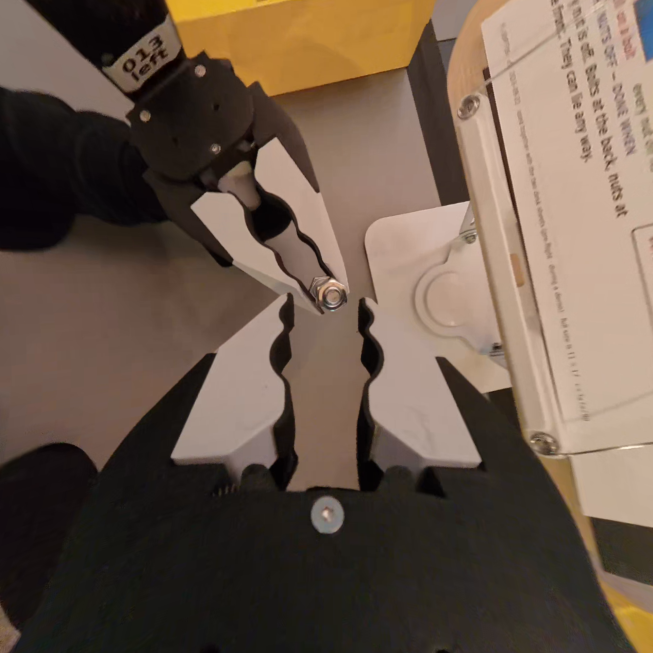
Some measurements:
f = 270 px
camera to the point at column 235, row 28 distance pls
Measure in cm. 25.3 centimeters.
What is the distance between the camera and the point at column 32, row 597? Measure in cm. That's 28.0 centimeters.
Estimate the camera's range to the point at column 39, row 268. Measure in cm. Roughly 32.3 centimeters.
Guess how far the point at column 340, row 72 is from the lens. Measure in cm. It's about 33.0 centimeters away.
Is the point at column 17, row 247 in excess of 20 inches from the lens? no
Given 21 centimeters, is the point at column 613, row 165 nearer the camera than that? yes
